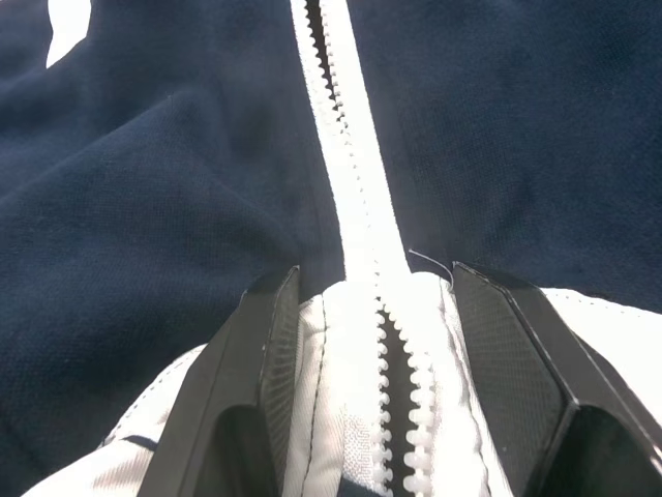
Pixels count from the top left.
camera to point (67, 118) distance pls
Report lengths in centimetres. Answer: I'd say 14 cm.
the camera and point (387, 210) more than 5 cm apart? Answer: yes
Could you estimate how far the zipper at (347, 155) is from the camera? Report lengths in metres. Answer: Close to 0.11 m.
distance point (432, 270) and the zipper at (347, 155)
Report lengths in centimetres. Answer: roughly 4 cm
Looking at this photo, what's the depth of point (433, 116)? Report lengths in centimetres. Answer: Around 12 cm.
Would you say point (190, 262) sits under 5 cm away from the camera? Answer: no
